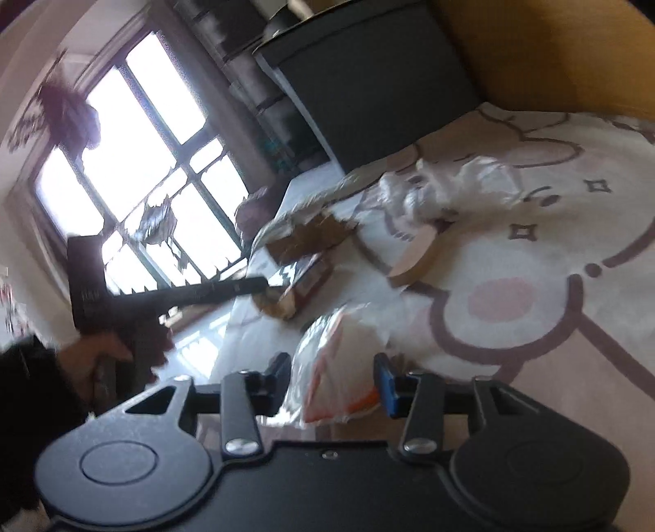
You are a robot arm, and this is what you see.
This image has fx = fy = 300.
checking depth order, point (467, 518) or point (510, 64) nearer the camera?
Point (467, 518) is in front.

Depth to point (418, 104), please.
51.9 cm from the camera.

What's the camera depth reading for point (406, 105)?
Close to 52.1 cm.

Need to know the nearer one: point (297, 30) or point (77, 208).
Point (297, 30), it seems.

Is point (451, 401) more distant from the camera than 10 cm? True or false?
false

